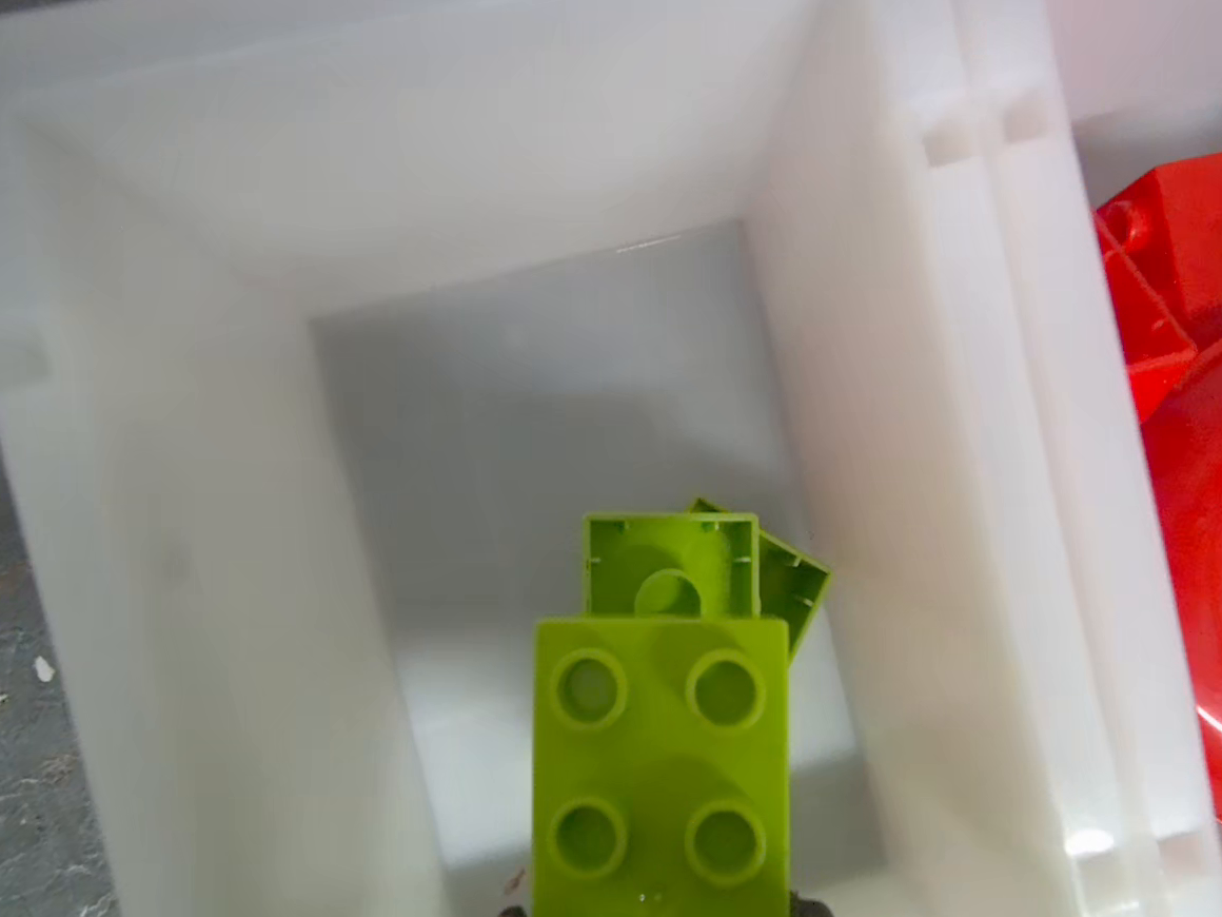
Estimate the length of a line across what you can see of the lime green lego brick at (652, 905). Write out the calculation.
Physical span ≈ 3.1 cm
Edge pixels: (534, 905), (789, 906)
Span in the image = √((789 − 534)² + (906 − 905)²) = 255 px
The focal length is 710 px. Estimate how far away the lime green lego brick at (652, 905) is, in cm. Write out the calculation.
Depth = focal length × physical span ÷ span in the image = 710 × 3.1 ÷ 255 = 8.6 cm
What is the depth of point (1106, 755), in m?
0.088
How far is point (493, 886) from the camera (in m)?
0.160
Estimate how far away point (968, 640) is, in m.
0.100
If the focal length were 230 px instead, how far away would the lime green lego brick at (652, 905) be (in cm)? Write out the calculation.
Depth = focal length × physical span ÷ span in the image = 230 × 3.1 ÷ 255 = 2.8 cm
